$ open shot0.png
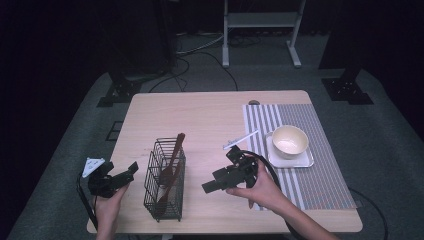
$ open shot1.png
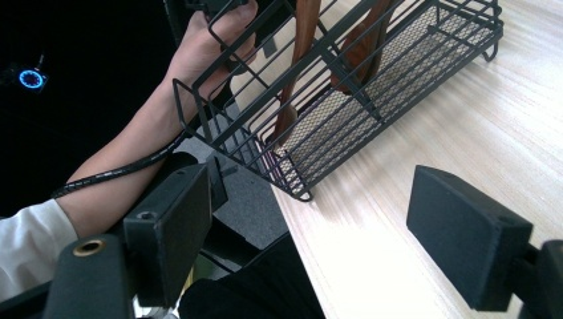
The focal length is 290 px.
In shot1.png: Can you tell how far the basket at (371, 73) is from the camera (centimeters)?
It's 22.9 cm away.
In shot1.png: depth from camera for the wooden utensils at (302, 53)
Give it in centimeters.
About 16.3 cm from the camera.
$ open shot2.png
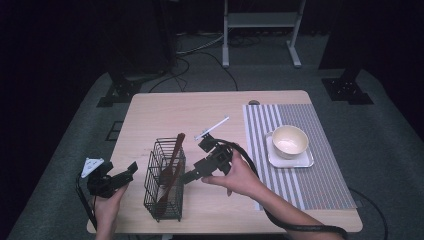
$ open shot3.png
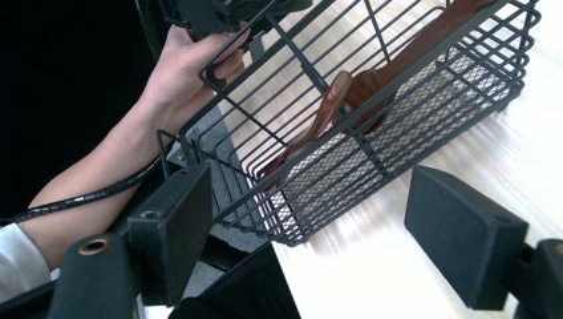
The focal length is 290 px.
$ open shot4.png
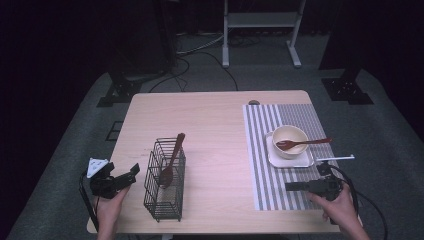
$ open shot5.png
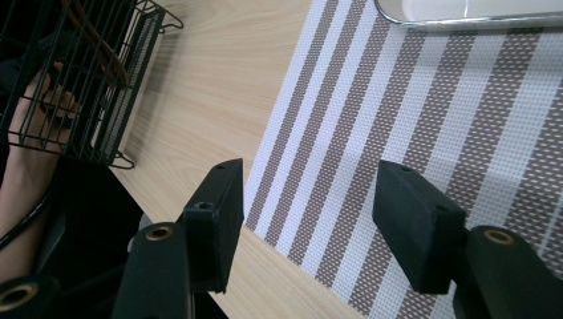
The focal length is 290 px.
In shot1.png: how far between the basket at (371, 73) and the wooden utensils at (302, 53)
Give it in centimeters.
8.9 cm or so.
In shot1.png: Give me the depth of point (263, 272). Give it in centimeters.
I'd estimate 39.1 cm.
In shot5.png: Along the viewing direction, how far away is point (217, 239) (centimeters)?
7.2 cm, roughly.
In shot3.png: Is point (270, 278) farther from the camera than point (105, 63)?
No.
